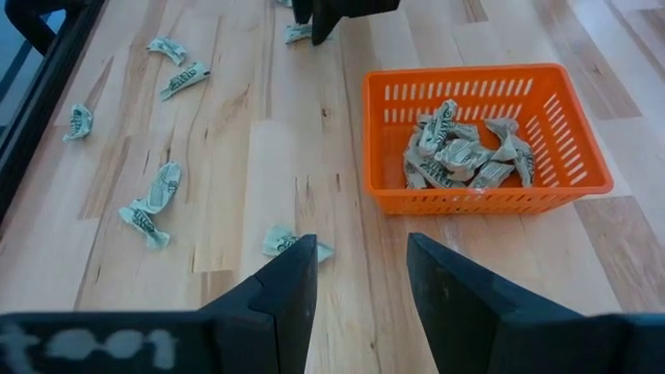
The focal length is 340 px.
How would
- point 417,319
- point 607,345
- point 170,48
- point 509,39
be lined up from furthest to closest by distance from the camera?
point 170,48 > point 509,39 > point 417,319 > point 607,345

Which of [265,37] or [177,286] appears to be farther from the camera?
[265,37]

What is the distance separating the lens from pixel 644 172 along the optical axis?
10.50 inches

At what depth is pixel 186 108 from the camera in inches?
13.80

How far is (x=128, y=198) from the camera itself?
0.988 feet

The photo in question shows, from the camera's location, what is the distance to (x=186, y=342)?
0.035 meters

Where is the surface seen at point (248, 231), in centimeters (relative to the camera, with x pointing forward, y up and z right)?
(27.5, -3.3, -7.0)

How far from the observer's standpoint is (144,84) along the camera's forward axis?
375 millimetres

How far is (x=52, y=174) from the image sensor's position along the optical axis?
32.4cm

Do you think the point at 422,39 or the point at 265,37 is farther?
the point at 265,37

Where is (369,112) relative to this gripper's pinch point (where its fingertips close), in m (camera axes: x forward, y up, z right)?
(0.140, 0.077, 0.016)

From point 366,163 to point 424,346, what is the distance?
0.128m

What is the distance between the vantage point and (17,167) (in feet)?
1.064

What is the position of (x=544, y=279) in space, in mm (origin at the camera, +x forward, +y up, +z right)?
(235, -63, 148)

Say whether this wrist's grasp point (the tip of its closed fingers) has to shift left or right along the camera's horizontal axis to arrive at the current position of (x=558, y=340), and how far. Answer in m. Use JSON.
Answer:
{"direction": "right", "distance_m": 0.020}

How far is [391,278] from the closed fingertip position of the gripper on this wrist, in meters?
0.147

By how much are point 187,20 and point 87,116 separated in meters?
0.176

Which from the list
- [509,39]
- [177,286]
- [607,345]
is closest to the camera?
[607,345]

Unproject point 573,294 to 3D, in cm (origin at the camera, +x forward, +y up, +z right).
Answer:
(22.9, -7.1, 16.4)

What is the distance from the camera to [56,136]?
0.348m

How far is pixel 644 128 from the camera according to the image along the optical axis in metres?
0.287

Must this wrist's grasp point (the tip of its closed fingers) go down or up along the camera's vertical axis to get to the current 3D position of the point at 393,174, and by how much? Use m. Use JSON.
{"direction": "up", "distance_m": 0.033}

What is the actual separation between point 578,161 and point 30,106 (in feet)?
1.674

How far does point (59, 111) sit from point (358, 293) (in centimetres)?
37.9

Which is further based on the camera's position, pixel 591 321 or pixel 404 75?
pixel 404 75

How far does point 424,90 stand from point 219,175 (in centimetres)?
19.3

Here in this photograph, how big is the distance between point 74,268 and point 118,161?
4.15 inches
